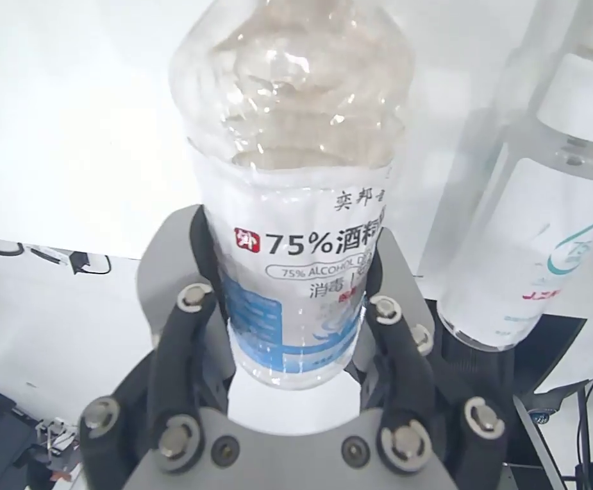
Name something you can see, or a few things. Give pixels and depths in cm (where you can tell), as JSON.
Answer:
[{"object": "smaller spray bottle", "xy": [561, 203], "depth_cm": 8.4}, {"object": "clear plastic bottle", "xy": [293, 105]}]

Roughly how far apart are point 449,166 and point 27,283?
6.831 feet

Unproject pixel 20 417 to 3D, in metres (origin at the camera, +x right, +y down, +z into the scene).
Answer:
(-3.807, 2.380, 3.970)

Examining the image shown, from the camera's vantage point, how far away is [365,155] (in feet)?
0.237

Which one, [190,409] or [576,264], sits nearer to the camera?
[190,409]

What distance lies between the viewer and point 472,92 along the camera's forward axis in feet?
0.340

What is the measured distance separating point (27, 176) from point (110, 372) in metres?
2.430

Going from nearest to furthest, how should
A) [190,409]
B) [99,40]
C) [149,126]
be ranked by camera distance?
1. [190,409]
2. [99,40]
3. [149,126]

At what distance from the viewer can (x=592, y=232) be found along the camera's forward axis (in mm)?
87

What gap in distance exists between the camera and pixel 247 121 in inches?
2.69

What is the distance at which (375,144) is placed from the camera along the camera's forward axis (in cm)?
7.3

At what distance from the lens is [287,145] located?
0.225 feet

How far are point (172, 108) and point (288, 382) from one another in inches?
5.10

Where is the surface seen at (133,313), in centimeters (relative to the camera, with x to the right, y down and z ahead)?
(-81.5, 34.1, 151.5)

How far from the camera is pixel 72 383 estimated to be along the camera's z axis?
8.156 feet

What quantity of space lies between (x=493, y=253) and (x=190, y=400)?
0.107 m

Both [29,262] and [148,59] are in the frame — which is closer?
[148,59]

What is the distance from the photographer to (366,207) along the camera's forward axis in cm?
8.1
